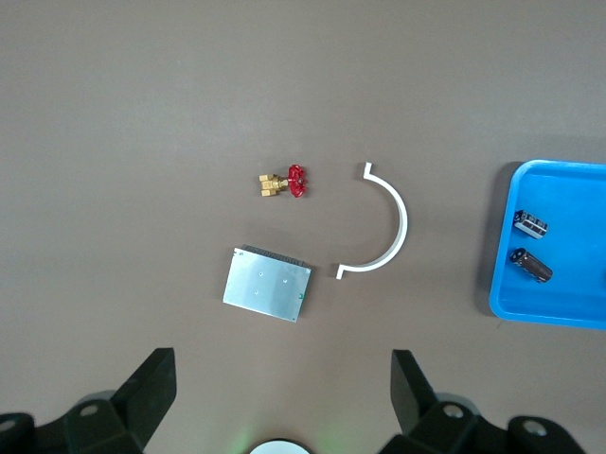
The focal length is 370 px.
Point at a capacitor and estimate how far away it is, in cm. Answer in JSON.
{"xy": [521, 255], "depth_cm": 58.8}
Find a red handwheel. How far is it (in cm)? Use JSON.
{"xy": [297, 180], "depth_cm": 57.2}
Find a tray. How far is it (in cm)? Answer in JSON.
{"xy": [561, 193], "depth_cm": 58.7}
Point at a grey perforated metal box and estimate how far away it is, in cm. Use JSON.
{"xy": [268, 281], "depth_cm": 60.8}
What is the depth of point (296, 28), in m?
0.569
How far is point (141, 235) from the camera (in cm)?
64.4
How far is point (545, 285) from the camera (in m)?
0.615
